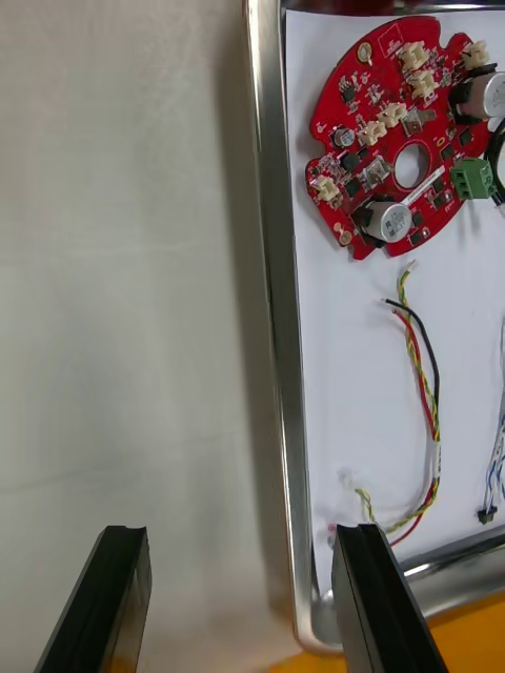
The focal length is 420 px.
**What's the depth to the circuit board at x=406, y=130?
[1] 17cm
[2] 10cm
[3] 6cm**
[1]

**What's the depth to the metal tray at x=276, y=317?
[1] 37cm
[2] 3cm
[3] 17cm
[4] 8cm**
[3]

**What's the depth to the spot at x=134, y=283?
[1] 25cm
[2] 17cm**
[2]

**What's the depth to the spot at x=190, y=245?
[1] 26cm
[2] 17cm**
[2]

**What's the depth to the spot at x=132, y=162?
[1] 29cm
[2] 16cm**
[2]

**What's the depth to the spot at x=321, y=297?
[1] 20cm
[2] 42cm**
[1]

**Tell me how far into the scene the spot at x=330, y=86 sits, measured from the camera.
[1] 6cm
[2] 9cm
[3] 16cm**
[3]

